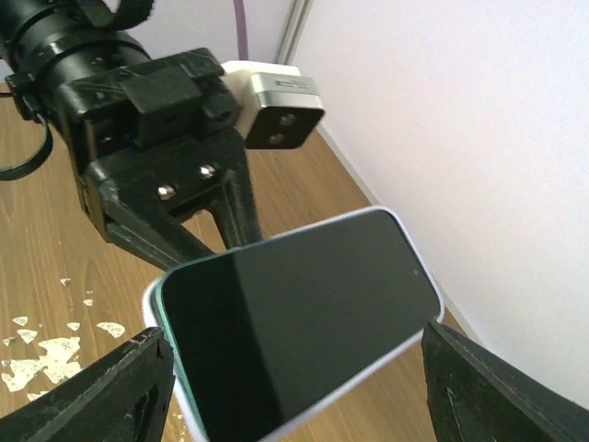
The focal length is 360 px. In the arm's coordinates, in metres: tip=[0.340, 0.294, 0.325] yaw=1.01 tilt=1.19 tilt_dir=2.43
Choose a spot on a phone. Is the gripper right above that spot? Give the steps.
Phone: pixel (277, 324)
Where the gripper would land: (253, 393)
Offset right in the picture ~ 0.007 m
Offset up in the picture ~ 0.026 m
Picture right, in the arm's axes = (cos(yaw), sin(yaw)) = (cos(1.01), sin(1.01)) = (0.532, 0.847)
Picture up, in the arm's axes = (-sin(yaw), cos(yaw)) = (-0.847, 0.532)
Move = offset right * picture right + offset up * picture up = 0.007 * (0.532, 0.847) + 0.026 * (-0.847, 0.532) = (-0.018, 0.020) m
Goal = tip + move = (0.340, 0.294) + (-0.018, 0.020) = (0.322, 0.314) m
Distance to move = sqrt((-0.018)**2 + 0.020**2) = 0.027 m
Lined up (within 0.02 m)? 0.027 >= 0.02, so no
